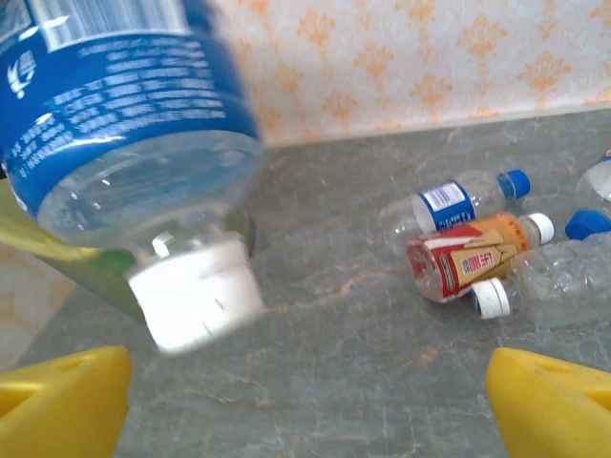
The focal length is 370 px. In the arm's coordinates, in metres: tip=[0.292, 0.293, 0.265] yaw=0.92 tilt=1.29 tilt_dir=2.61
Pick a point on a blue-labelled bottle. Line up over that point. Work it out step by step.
Blue-labelled bottle: at (130, 143)
Going straight down, the gripper lands: below the picture
Gap right in the picture: about -0.017 m
Gap up in the picture: about 0.024 m
Picture right, in the arm's axes = (cos(yaw), sin(yaw)) = (cos(0.92), sin(0.92)) = (0.606, 0.796)
Picture up, in the arm's axes = (-sin(yaw), cos(yaw)) = (-0.796, 0.606)
Move = gap right * picture right + gap up * picture up = -0.017 * (0.606, 0.796) + 0.024 * (-0.796, 0.606) = (-0.029, 0.001) m
New position = tip + move = (0.292, 0.293) + (-0.029, 0.001) = (0.263, 0.294) m
Distance to move = sqrt((-0.029)^2 + 0.001^2) = 0.029 m
Lined up before the move (within 0.02 m)? 0.029 >= 0.02, so no
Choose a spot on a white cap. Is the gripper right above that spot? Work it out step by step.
White cap: at (198, 295)
Going straight down, the gripper lands: below the picture
Gap right in the picture: about -0.019 m
Gap up in the picture: about 0.009 m
Picture right, in the arm's axes = (cos(yaw), sin(yaw)) = (cos(0.92), sin(0.92)) = (0.606, 0.796)
Picture up, in the arm's axes = (-sin(yaw), cos(yaw)) = (-0.796, 0.606)
Move = gap right * picture right + gap up * picture up = -0.019 * (0.606, 0.796) + 0.009 * (-0.796, 0.606) = (-0.019, -0.010) m
New position = tip + move = (0.292, 0.293) + (-0.019, -0.010) = (0.273, 0.283) m
Distance to move = sqrt((-0.019)^2 + (-0.010)^2) = 0.021 m
Lined up (within 0.02 m)? 0.021 >= 0.02, so no
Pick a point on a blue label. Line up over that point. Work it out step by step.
Blue label: at (449, 202)
Going straight down, the gripper lands: below the picture
Gap right in the picture: about 0.071 m
Gap up in the picture: about 0.237 m
Picture right, in the arm's axes = (cos(yaw), sin(yaw)) = (cos(0.92), sin(0.92)) = (0.606, 0.796)
Picture up, in the arm's axes = (-sin(yaw), cos(yaw)) = (-0.796, 0.606)
Move = gap right * picture right + gap up * picture up = 0.071 * (0.606, 0.796) + 0.237 * (-0.796, 0.606) = (-0.146, 0.200) m
New position = tip + move = (0.292, 0.293) + (-0.146, 0.200) = (0.146, 0.493) m
Distance to move = sqrt((-0.146)^2 + 0.200^2) = 0.248 m
Lined up before the move (within 0.02 m)? 0.248 >= 0.02, so no
